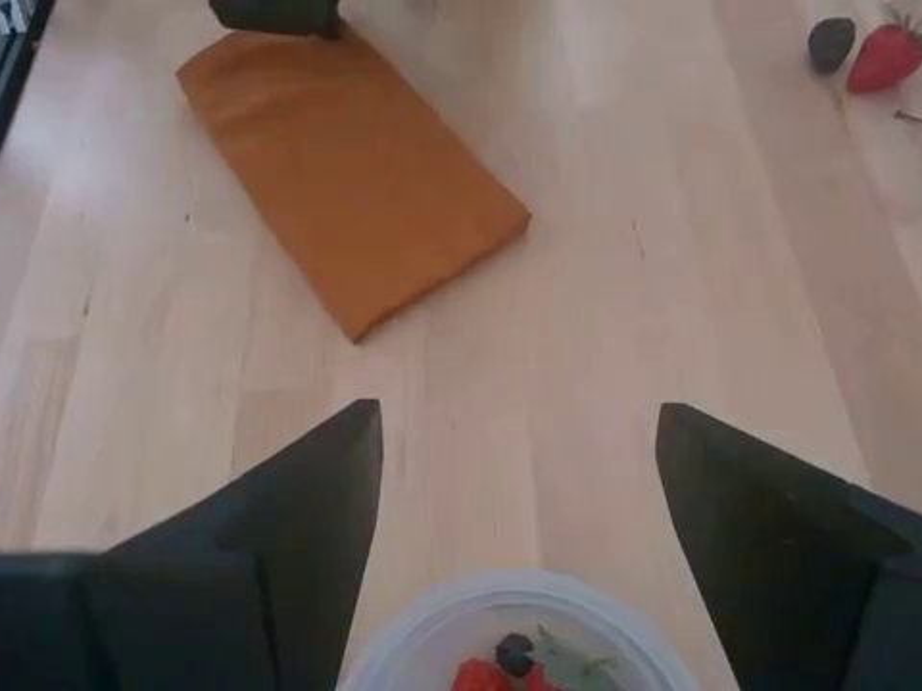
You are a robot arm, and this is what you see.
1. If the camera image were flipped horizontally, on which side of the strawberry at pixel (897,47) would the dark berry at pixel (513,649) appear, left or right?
right
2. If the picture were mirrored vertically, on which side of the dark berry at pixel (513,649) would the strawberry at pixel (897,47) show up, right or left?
right
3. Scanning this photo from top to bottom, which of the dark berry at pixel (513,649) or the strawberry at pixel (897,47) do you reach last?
the dark berry
